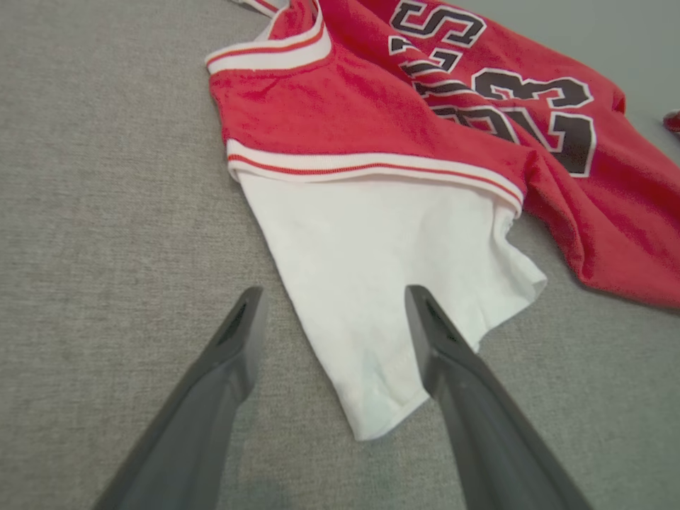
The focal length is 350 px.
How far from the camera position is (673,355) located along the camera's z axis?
0.193m

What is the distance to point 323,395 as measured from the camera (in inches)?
5.04

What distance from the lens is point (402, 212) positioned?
16.7 cm

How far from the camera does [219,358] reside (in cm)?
7.6

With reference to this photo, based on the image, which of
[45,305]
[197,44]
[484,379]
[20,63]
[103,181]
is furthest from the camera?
[197,44]

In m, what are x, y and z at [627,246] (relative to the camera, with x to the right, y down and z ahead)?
(0.170, -0.005, 0.200)

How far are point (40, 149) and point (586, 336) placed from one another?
272 millimetres

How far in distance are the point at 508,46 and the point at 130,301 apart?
0.294 m

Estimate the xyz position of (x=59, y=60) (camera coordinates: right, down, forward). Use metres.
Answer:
(-0.144, -0.100, 0.172)

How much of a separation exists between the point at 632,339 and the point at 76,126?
0.988 ft

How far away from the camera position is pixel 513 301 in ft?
0.524

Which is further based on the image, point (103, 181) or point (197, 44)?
point (197, 44)

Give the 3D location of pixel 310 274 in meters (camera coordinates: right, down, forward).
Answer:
(-0.012, 0.008, 0.143)

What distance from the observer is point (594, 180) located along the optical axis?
218mm

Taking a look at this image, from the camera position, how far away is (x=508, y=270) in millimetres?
162

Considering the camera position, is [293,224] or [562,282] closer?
[293,224]

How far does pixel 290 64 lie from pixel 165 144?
0.284 feet

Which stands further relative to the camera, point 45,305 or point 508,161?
point 508,161

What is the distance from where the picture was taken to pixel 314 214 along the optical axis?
15.7cm

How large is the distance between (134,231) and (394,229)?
10.8 centimetres

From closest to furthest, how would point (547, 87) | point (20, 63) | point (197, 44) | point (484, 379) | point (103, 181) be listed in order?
point (484, 379)
point (103, 181)
point (20, 63)
point (197, 44)
point (547, 87)

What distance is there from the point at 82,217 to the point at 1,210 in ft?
0.092

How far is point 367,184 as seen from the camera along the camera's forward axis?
17.1 centimetres
